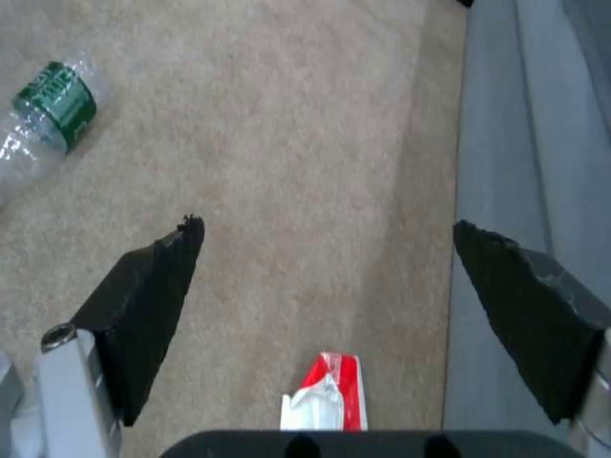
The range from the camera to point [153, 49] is 0.507 m.
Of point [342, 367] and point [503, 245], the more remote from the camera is point [342, 367].
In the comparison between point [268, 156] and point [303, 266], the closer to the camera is point [303, 266].
